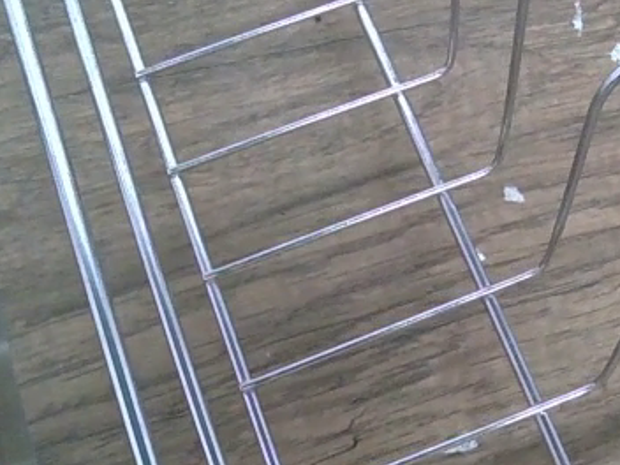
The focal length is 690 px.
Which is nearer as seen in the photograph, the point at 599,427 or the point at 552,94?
the point at 599,427

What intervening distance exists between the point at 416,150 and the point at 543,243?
0.048 meters

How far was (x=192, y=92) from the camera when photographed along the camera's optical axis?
22.5 centimetres

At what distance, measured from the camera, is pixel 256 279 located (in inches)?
7.91

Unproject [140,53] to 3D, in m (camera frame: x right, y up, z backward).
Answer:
(-0.052, 0.055, -0.231)

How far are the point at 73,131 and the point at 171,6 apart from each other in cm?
5.2

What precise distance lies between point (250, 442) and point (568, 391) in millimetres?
88

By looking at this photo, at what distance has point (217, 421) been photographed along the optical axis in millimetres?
187

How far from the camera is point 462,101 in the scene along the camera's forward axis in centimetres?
21.6

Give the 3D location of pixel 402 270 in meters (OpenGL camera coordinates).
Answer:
(0.027, -0.011, -0.198)

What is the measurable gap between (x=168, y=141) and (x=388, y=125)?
0.218ft

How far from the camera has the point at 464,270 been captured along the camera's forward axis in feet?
0.643

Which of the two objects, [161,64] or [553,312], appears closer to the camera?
[553,312]

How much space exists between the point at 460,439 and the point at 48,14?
18.4 centimetres

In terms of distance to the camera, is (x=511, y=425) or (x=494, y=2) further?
(x=494, y=2)

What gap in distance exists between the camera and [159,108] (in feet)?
0.733

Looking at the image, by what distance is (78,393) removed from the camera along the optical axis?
0.194 metres

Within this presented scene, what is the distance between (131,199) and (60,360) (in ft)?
0.158

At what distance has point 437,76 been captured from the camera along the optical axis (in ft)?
0.718

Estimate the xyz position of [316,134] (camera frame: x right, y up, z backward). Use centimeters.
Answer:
(0.2, 2.9, -21.6)

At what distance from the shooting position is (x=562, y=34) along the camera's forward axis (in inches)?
8.71
